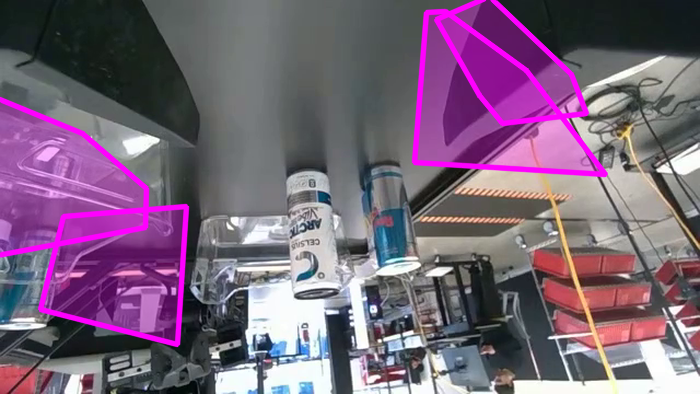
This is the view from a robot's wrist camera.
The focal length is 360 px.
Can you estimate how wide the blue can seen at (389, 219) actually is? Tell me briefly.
Best guess: 0.060 m.
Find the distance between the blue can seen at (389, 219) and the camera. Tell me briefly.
The blue can seen at (389, 219) sits about 0.445 m away.
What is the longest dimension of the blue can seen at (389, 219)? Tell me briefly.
Maybe 0.145 m.
